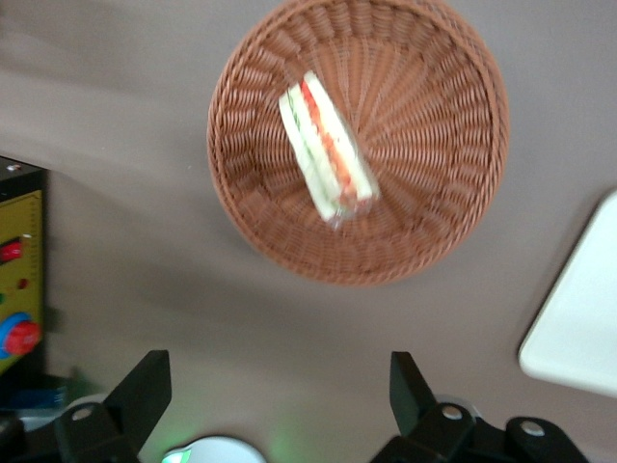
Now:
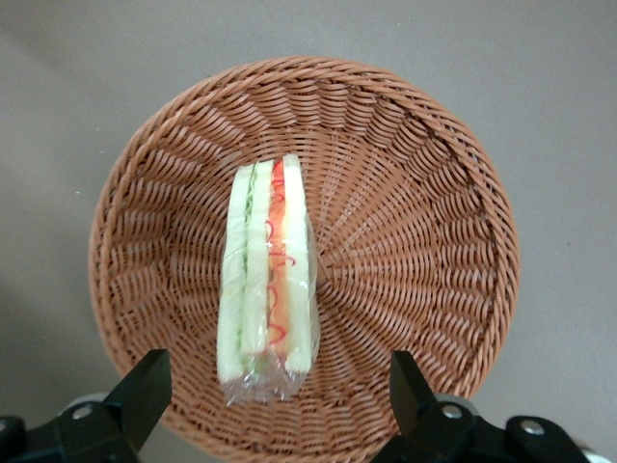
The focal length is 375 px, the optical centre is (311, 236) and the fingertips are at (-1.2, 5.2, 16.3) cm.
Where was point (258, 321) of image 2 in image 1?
[331, 180]
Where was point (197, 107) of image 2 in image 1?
[237, 72]
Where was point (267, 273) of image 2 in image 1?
[325, 153]
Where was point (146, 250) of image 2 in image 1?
[247, 181]
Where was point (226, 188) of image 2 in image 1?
[277, 117]
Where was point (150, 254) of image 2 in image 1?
[251, 182]
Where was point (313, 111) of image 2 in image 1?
[309, 36]
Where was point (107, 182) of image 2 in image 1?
[208, 147]
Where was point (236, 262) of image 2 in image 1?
[305, 156]
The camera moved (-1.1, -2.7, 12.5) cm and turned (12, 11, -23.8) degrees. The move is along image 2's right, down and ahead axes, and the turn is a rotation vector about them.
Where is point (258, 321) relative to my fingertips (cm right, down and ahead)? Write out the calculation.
Match in image 1: (331, 180)
Lens distortion: small
With the camera's turn undone = (331, 180) rotated by (-12, -11, 23.8) degrees = (265, 255)
Disparity in y = 255 − 321 = -66 px
Pixels from centre = 255 − 236 = 19 px
Depth = (focal length × move down − pixels from centre × move ahead) / disparity = (375 × (-2.7) − 19 × 12.5) / (-66) = (-1012.5 − 237.5) / (-66) = -1250 / (-66) = 18.9 cm
Right of the camera = (x − centre x) × depth / focal length = (258 − 311) × 18.9 / 375 = -2.7 cm
Down from the camera = (y − centre y) × depth / focal length = (321 − 236) × 18.9 / 375 = 4.3 cm
Offset = (right, down, depth) − fingertips = (-2.7, 4.3, 18.9) − (-1.2, 5.2, 16.3) = (-1.5, -0.9, 2.6) cm
Between the fingers? no
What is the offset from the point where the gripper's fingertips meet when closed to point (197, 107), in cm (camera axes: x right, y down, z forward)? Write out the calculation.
Match in image 1: (237, 72)
Lens distortion: small
With the camera's turn undone = (237, 72) rotated by (-12, -11, 23.8) degrees = (225, 123)
Disparity in x = 225 − 197 = 28 px
Pixels from centre = 225 − 311 = -86 px
Depth = (focal length × move right − pixels from centre × move ahead) / disparity = (375 × (-1.1) − (-86) × 12.5) / 28 = (-412.5 − (-1075)) / 28 = 662.5 / 28 = 23.7 cm
Right of the camera = (x − centre x) × depth / focal length = (197 − 311) × 23.7 / 375 = -7.2 cm
Down from the camera = (y − centre y) × depth / focal length = (107 − 236) × 23.7 / 375 = -8.2 cm
Offset = (right, down, depth) − fingertips = (-7.2, -8.2, 23.7) − (-1.2, 5.2, 16.3) = (-6.0, -13.4, 7.4) cm
Between the fingers? no
